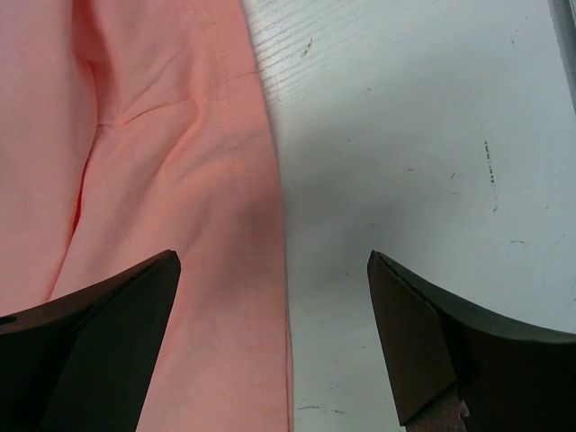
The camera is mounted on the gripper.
<question>Which is the more faraway one, pixel (322, 177) or pixel (373, 278)? Reply in plain English.</question>
<answer>Of pixel (322, 177) and pixel (373, 278), the one farther from the camera is pixel (322, 177).</answer>
<question>How far does the camera sit from pixel (55, 54)? Round it. Reply in plain English.</question>
<answer>Pixel (55, 54) is at a depth of 15 cm.</answer>
<question>Camera-wise, pixel (415, 319) or pixel (378, 179), which is closer? Reply in plain English.</question>
<answer>Between pixel (415, 319) and pixel (378, 179), the one more in the foreground is pixel (415, 319).</answer>
<question>need distance pixel (538, 60) to pixel (415, 319)
Round it. Reply in plain English.</question>
<answer>A string stretched from pixel (538, 60) to pixel (415, 319) would measure 18 cm.</answer>
